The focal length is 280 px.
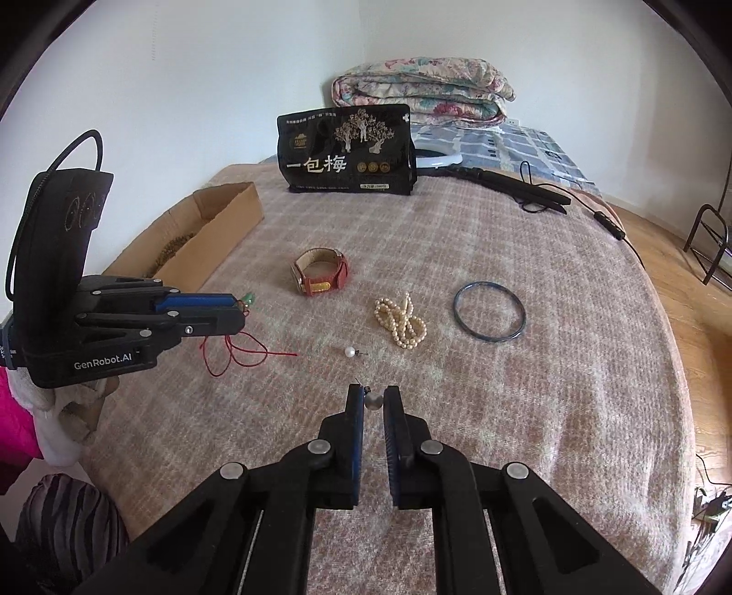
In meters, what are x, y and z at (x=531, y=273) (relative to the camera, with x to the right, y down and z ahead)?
(0.175, -0.048, 0.265)

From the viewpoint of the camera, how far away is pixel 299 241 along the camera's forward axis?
1.128 feet

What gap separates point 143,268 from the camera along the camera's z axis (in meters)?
0.342

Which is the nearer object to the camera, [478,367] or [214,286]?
[478,367]

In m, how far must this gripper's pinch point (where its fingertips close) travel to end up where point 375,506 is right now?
0.081

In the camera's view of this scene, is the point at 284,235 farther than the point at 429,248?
Yes

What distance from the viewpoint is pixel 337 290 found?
0.275m

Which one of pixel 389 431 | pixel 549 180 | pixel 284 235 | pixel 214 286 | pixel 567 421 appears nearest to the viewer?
pixel 389 431

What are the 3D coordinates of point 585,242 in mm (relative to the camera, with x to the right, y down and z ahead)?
(308, -108, 302)

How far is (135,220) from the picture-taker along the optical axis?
45.9 cm

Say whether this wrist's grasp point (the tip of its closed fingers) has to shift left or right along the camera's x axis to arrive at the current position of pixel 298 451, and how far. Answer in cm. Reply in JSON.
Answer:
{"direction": "left", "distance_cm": 2.2}

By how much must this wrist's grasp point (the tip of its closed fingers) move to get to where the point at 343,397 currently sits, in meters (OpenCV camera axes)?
(-0.019, 0.021, 0.070)

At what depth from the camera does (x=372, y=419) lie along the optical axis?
18.7cm

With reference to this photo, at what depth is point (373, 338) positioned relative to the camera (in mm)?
232

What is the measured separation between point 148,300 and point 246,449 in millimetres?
127

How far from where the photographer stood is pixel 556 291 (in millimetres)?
244

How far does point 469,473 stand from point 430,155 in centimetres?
65.4

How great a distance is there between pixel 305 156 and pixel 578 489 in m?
0.549

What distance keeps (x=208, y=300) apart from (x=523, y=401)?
9.14 inches

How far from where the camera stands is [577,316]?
0.722ft

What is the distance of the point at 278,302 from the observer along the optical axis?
10.71 inches

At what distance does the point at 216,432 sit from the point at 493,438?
8.07 inches

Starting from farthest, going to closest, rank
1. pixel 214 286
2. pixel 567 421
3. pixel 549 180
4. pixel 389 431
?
pixel 549 180, pixel 214 286, pixel 567 421, pixel 389 431

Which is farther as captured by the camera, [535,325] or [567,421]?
[535,325]

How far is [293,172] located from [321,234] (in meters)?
0.187

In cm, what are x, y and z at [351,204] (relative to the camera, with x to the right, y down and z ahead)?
(-2.6, -17.2, 40.3)

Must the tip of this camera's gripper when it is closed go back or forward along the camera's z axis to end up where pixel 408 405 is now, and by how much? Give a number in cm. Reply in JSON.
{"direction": "forward", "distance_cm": 6.1}
